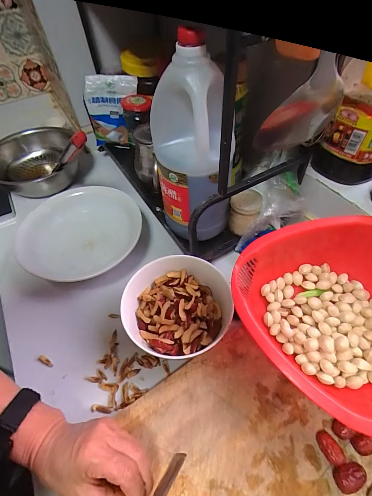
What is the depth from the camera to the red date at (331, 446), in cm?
28.5
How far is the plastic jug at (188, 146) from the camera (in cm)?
37.8
